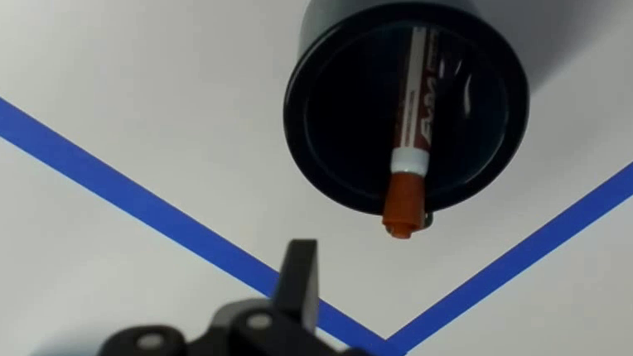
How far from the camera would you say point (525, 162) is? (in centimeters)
The camera is 37.0 cm from point (525, 162).
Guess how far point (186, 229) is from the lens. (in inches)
Somewhere near 16.0 in.
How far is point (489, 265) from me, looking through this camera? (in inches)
Its depth is about 16.4 in.
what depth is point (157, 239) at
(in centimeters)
Estimated at 41.3 cm.
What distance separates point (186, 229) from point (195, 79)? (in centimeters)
Looks like 10.8 cm.
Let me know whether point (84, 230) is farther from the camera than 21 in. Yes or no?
No
